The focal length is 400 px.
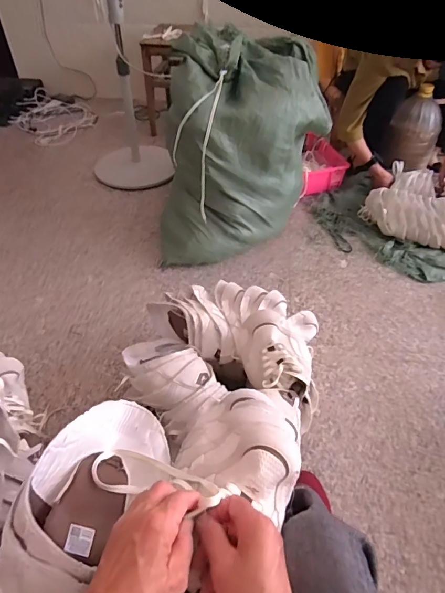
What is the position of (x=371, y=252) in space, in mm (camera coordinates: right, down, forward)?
(533, -159, 1448)

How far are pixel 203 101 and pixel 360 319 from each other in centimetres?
77.3

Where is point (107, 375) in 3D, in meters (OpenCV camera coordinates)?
(-0.304, 0.210, 1.073)

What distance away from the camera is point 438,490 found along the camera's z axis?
0.891 m

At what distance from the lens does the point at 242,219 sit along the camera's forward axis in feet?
4.283

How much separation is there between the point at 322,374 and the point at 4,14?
231.1 cm

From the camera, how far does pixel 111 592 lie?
0.290 metres

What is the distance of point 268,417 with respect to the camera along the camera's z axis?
469 mm

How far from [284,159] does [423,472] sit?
0.897 metres

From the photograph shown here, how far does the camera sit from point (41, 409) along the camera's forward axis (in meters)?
0.986

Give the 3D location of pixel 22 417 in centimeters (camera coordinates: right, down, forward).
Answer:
(-40.4, 24.6, 81.8)

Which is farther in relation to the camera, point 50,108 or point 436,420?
point 50,108

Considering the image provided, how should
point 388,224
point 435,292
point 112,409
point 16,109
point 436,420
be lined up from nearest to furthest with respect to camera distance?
1. point 112,409
2. point 436,420
3. point 435,292
4. point 388,224
5. point 16,109

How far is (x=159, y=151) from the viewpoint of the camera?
1.743 m

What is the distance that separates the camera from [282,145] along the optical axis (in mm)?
1159

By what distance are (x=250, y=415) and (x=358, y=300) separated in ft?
3.034

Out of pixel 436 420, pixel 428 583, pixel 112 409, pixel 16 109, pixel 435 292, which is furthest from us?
pixel 16 109

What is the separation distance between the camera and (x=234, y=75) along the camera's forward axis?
3.817 feet

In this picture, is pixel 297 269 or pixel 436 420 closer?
pixel 436 420

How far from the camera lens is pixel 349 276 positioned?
4.503ft

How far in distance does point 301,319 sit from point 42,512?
2.104ft

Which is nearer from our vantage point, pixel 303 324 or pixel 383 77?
pixel 303 324

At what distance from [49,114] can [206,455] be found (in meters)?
2.198
